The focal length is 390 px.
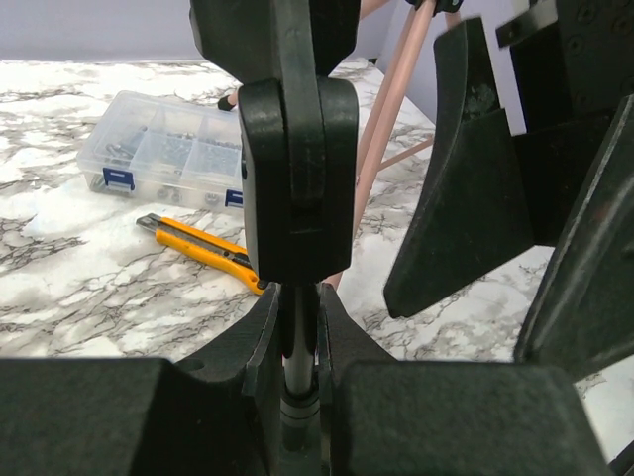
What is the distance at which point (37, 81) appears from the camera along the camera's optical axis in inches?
19.39

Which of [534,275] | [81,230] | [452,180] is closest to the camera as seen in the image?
[452,180]

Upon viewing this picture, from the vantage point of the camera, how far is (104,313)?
0.33 m

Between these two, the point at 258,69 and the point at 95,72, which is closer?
the point at 258,69

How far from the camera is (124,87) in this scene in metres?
0.53

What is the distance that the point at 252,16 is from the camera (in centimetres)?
7.9

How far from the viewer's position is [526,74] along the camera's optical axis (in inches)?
6.00

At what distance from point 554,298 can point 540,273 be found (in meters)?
0.47

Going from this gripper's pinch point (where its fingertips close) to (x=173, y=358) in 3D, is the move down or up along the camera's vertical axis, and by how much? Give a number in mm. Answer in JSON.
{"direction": "down", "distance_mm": 75}

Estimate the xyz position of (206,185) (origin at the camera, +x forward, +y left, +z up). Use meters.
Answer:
(0.396, 0.116, 0.058)

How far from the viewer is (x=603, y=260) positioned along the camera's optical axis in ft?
0.28

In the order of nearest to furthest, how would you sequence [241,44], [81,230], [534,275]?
1. [241,44]
2. [81,230]
3. [534,275]

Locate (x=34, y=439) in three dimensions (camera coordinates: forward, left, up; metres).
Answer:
(0.030, 0.022, -0.015)

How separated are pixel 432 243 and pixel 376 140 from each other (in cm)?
18.4

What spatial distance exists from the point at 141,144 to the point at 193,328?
207 mm

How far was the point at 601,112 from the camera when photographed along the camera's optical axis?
0.13 metres

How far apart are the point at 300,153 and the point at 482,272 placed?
0.11m

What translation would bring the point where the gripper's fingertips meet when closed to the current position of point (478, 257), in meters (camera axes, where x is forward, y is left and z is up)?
(0.004, -0.070, 0.013)

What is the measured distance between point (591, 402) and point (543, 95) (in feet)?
1.23

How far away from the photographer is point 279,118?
7.3cm

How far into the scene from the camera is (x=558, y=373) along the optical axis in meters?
0.03

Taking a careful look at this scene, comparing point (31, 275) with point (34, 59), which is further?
point (34, 59)

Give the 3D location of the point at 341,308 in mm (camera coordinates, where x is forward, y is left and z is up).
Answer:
(115, -6, -20)

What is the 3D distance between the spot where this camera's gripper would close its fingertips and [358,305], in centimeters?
25.3

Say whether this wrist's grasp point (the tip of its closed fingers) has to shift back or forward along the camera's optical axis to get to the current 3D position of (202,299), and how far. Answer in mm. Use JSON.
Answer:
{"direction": "forward", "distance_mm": 206}

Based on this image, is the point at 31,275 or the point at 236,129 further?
the point at 236,129

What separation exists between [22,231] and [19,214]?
0.02 metres
